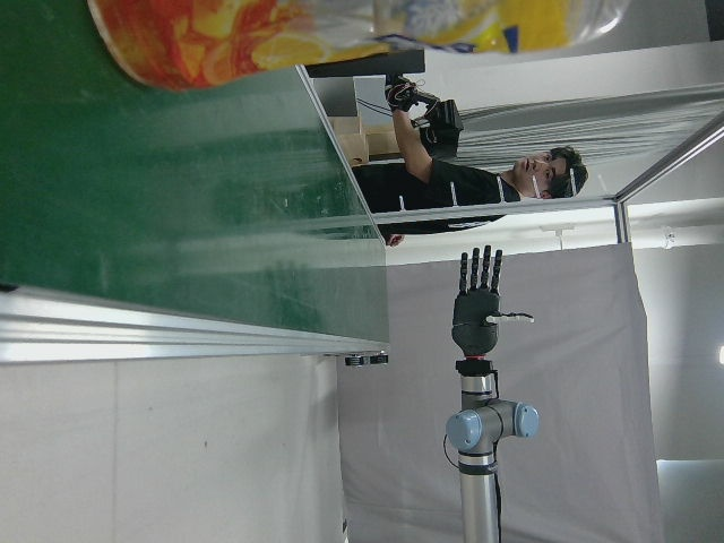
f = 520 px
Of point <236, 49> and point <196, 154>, point <196, 154> is lower.
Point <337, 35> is 81 millimeters above the tabletop.
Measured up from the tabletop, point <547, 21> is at 153 millimeters.
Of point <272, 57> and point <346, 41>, point <272, 57> is lower.
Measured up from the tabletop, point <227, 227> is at 0 millimeters.
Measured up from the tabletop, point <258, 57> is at 50 millimeters.
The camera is 106 millimeters above the tabletop.
